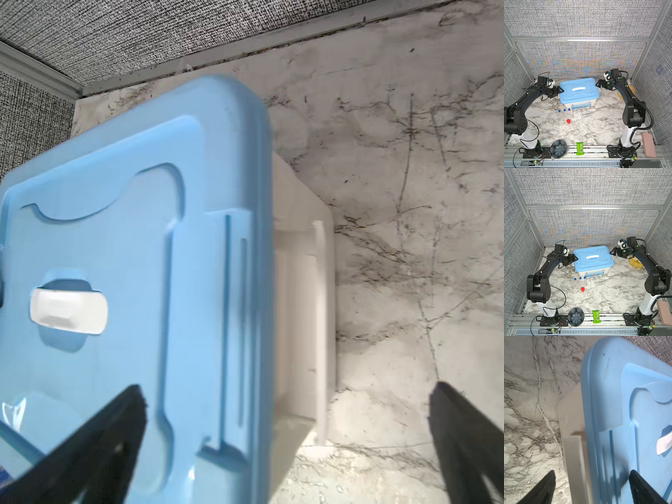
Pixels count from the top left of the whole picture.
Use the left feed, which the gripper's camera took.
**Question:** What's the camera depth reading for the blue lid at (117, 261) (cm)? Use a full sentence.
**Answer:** The blue lid at (117, 261) has a depth from the camera of 17.7 centimeters.

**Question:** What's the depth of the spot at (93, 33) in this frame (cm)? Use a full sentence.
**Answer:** As far as I can tell, the spot at (93, 33) is 50.2 centimeters from the camera.

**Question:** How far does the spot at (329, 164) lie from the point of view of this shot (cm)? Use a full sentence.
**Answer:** The spot at (329, 164) sits 29.0 centimeters from the camera.

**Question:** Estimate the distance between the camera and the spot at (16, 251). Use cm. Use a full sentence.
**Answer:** The depth of the spot at (16, 251) is 27.8 centimeters.

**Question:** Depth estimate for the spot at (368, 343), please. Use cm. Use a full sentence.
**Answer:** In camera coordinates, the spot at (368, 343) has a depth of 25.5 centimeters.

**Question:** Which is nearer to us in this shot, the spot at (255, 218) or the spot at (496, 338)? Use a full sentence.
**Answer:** Of the spot at (255, 218) and the spot at (496, 338), the one in front from the camera's view is the spot at (255, 218).

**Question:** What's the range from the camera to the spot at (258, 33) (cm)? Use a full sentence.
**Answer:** The spot at (258, 33) sits 38.8 centimeters from the camera.

